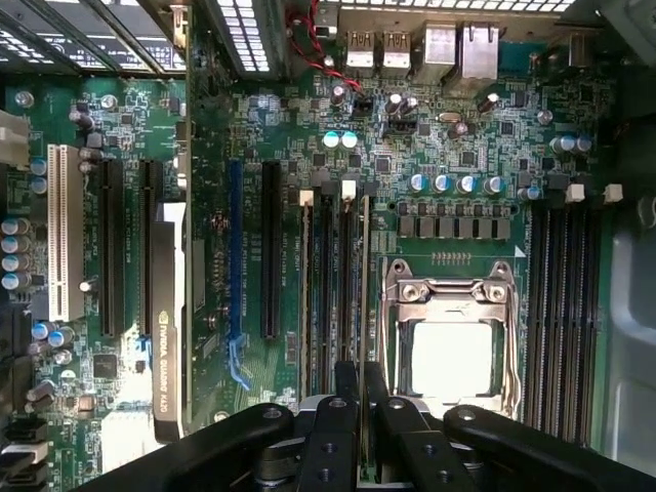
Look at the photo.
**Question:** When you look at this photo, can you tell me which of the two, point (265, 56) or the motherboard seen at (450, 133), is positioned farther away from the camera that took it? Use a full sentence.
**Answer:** From the camera's viewpoint, the farther of point (265, 56) and the motherboard seen at (450, 133) is the motherboard seen at (450, 133).

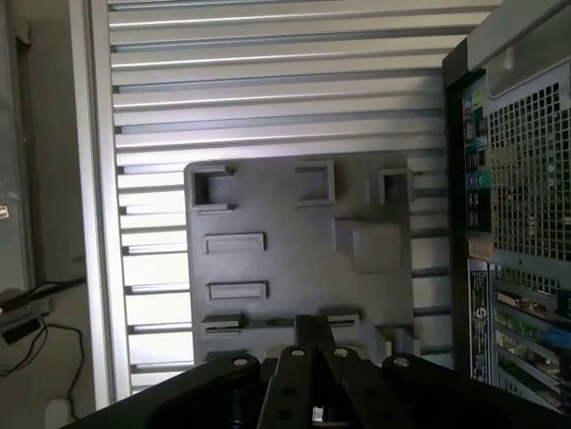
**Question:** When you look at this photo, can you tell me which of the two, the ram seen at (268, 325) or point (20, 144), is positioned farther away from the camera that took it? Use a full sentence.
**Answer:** From the camera's viewpoint, the farther of the ram seen at (268, 325) and point (20, 144) is point (20, 144).

